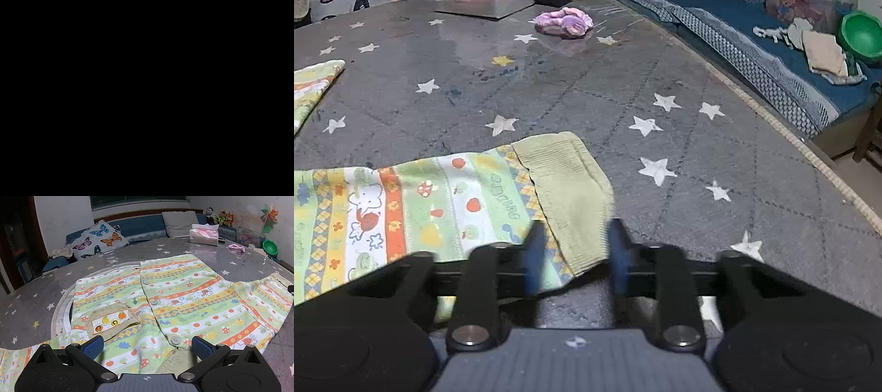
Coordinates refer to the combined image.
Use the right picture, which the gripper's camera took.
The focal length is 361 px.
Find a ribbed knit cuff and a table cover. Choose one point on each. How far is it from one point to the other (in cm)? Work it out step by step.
Ribbed knit cuff: at (571, 196), depth ≈ 18.8 cm
Table cover: at (672, 80), depth ≈ 30.9 cm
Gap across the image ≈ 12.2 cm
Depth gap = 30.9 − 18.8 = 12.1 cm
Total distance = √(gap across the image² + depth gap²) = √(12.2² + 12.1²) = 17.2 cm
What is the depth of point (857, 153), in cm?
118.4
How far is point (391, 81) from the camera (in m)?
0.304
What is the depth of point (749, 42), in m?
1.212
